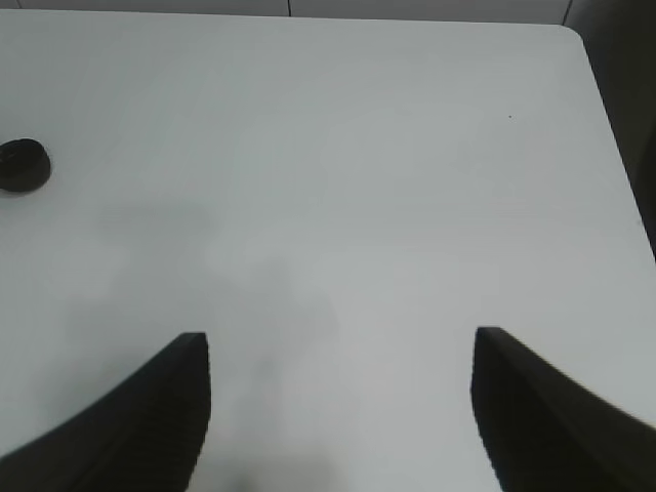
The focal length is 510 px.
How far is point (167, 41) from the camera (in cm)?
56.9
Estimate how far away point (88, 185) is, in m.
0.443
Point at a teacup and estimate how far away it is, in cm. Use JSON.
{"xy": [23, 165], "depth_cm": 42.7}
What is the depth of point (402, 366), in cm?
35.6
